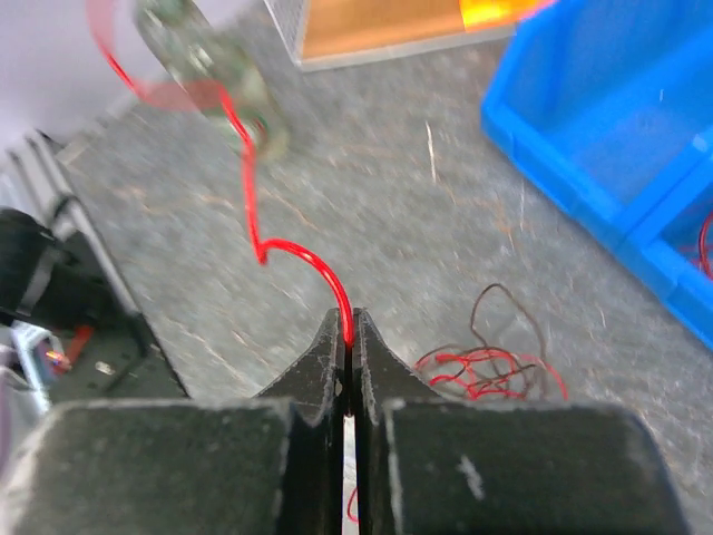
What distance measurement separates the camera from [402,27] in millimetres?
469

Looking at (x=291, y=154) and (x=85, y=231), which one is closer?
(x=291, y=154)

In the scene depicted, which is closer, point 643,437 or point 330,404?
point 643,437

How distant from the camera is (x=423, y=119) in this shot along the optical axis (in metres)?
0.43

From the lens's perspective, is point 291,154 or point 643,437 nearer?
point 643,437

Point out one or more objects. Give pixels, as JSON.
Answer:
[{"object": "red cable", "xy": [254, 223]}]

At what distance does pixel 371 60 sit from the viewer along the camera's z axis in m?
0.48

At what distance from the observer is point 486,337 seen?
332mm

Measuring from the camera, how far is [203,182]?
474mm

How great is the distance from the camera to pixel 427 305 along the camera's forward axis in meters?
0.35

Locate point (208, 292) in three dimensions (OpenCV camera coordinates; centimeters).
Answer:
(-13.9, 2.3, 41.6)

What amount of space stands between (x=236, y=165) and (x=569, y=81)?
330 mm

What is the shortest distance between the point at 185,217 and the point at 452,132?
0.942ft

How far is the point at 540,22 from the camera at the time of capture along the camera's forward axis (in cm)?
29.7

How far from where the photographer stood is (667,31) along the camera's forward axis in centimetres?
37.6

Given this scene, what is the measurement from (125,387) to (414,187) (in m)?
0.32

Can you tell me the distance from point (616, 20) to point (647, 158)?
0.362ft

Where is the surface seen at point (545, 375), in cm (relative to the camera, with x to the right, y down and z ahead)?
(13.7, 7.7, 31.1)
